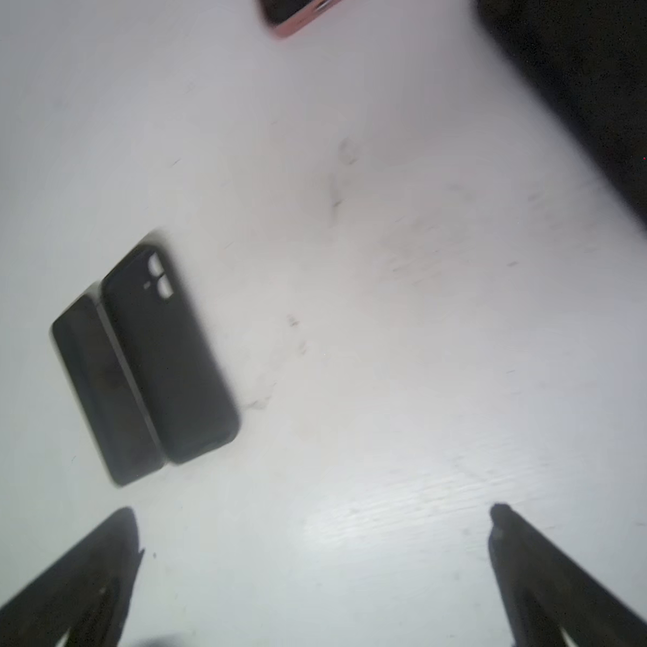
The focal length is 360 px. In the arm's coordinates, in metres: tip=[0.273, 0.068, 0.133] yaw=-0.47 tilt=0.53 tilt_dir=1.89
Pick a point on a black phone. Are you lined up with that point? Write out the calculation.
Black phone: at (107, 394)
Where the gripper would land: (394, 393)
Error right in the image ≈ -0.234 m
Error up in the image ≈ -0.027 m
Image right, in the arm's axes = (cos(yaw), sin(yaw)) = (cos(-0.47), sin(-0.47)) = (0.892, -0.453)
Image up, in the arm's axes = (-sin(yaw), cos(yaw)) = (0.453, 0.892)
Move = error right * image right + error up * image up = -0.234 * (0.892, -0.453) + (-0.027) * (0.453, 0.892) = (-0.221, 0.082) m
Target = tip + move = (0.273, 0.068) + (-0.221, 0.082) = (0.052, 0.150) m
Distance to move = sqrt((-0.221)^2 + 0.082^2) = 0.236 m
Lined up (within 0.02 m)? 0.236 >= 0.02, so no
